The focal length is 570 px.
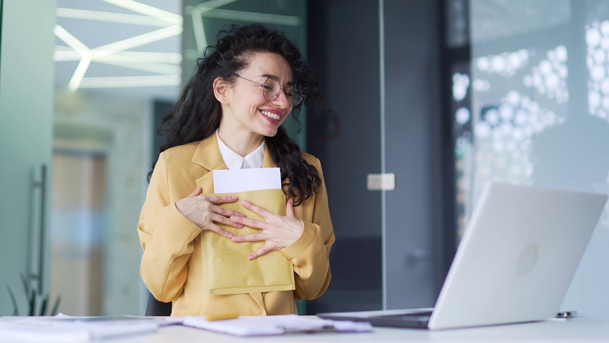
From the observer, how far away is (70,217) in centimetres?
552

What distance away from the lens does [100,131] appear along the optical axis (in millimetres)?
5840

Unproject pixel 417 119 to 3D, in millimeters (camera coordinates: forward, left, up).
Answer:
(3389, -671, 308)

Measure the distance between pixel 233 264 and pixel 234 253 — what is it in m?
0.03

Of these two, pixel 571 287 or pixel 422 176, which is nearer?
pixel 571 287

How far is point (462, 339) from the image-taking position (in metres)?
0.83

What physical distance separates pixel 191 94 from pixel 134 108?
392 centimetres

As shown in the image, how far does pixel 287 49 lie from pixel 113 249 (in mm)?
4304

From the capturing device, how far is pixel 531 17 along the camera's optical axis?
3111 mm

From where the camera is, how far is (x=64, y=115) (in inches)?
199

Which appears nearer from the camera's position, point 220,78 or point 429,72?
point 220,78

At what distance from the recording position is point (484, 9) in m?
3.36

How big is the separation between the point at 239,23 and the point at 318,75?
0.64 meters

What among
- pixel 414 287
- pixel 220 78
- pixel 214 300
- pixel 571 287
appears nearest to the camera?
pixel 214 300

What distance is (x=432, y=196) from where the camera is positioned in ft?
11.1

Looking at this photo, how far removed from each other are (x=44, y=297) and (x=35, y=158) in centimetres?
77

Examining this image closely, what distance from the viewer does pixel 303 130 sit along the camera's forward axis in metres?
3.96

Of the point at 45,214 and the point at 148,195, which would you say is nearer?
the point at 148,195

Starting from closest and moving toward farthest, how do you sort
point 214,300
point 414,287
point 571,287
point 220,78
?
point 214,300, point 220,78, point 571,287, point 414,287

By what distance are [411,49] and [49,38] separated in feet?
6.95

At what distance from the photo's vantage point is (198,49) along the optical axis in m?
3.96

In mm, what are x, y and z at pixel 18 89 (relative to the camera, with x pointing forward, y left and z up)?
(3143, 1569, 450)

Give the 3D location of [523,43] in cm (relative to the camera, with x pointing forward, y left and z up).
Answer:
(316, -121, 71)
